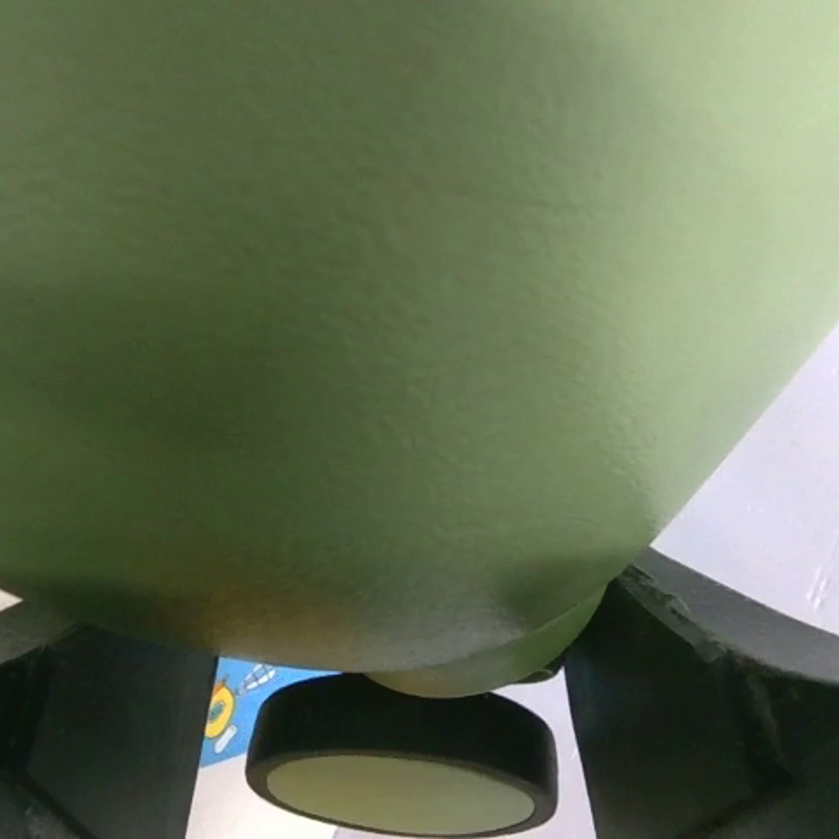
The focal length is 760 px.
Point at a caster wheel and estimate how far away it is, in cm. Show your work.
Position in the image: (380, 761)
Edge pixels: (252, 738), (557, 780)
Span in the image = sqrt((557 - 252)**2 + (780 - 738)**2) = 308 px
Actual span ~ 5.1 cm
Distance = focal length * actual span / span in the image = 760 * 5.1 / 308 = 12.6 cm
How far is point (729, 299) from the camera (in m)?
0.07
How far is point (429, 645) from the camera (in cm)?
8.6
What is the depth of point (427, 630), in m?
0.08
